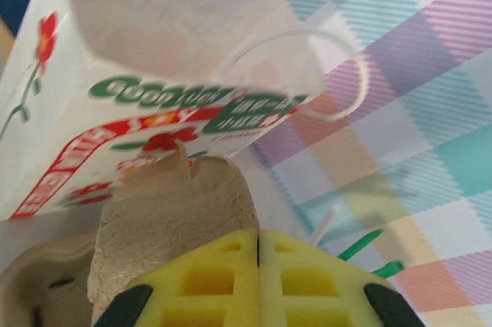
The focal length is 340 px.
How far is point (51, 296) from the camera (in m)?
0.284
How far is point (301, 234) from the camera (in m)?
0.608
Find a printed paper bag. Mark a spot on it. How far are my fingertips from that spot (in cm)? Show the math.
Where the fingertips would meet: at (257, 248), depth ≈ 9.3 cm
Printed paper bag: at (115, 75), depth ≈ 17.4 cm
Forward = object depth − fingertip depth = 17.4 − 9.3 = 8.1 cm
Right of the fingertips ≈ -7.1 cm
Down from the fingertips ≈ -5.8 cm
Straight-line distance = √(forward² + right² + down²) = √(8.1² + (-7.1)² + (-5.8)²) = 12.2 cm
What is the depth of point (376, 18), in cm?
47.6
